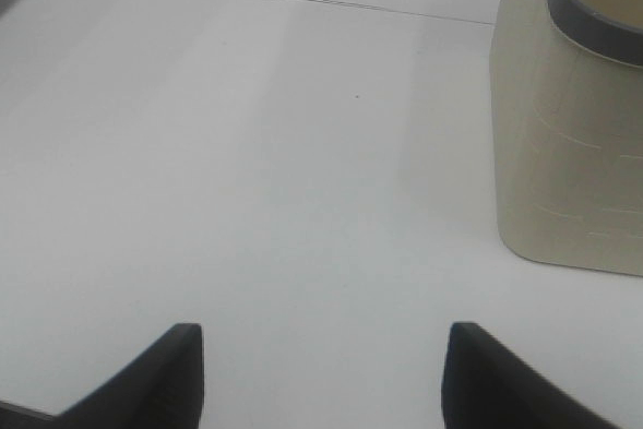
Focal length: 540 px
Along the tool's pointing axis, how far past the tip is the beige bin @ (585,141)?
227 mm.

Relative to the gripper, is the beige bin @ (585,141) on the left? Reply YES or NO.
NO.

